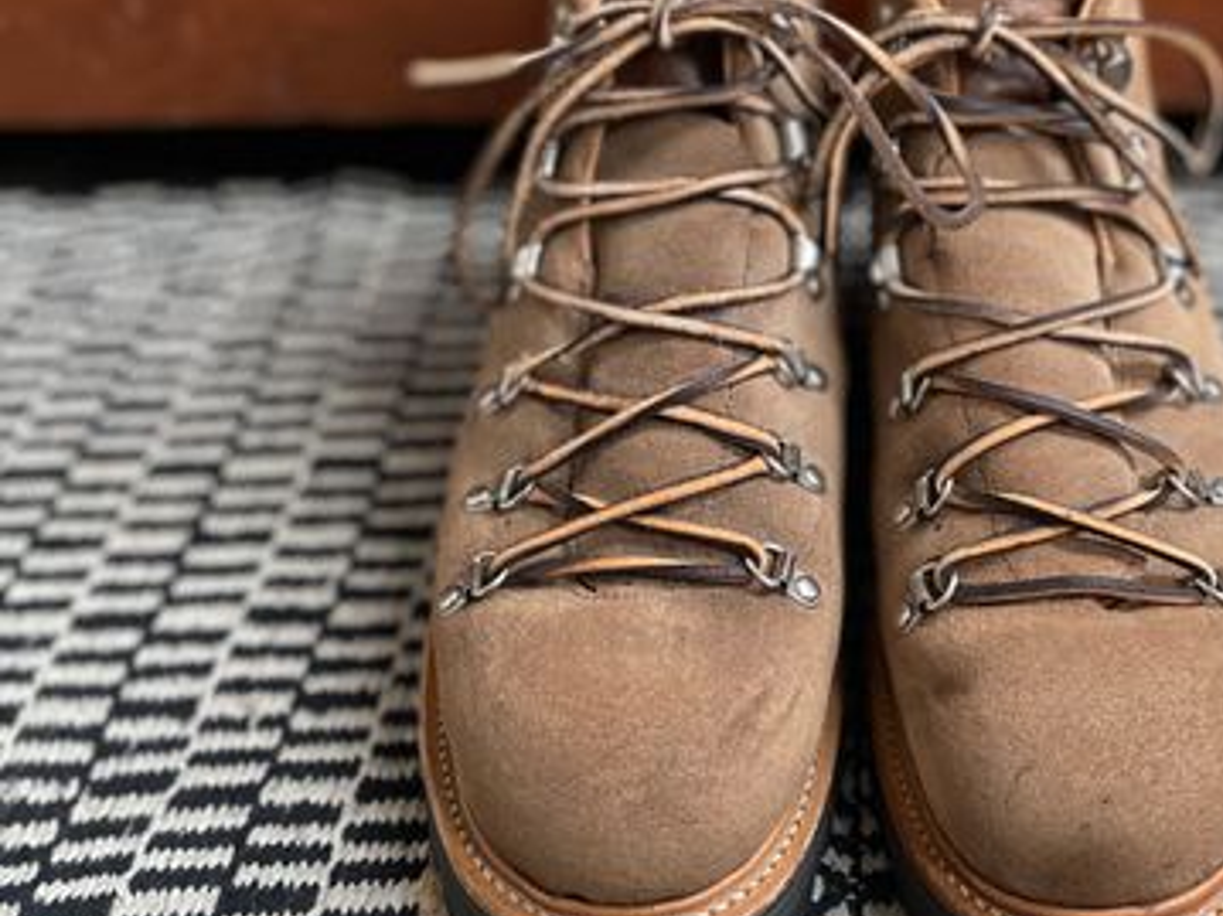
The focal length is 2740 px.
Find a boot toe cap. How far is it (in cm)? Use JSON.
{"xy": [625, 750], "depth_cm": 68.8}
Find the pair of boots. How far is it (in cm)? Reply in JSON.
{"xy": [740, 458], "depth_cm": 75.6}
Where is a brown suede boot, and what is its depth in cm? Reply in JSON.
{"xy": [1067, 478], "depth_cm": 74.7}
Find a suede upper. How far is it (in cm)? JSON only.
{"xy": [655, 662], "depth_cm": 70.4}
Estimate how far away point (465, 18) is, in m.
1.00
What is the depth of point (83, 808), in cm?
77.8
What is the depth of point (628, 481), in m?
0.75
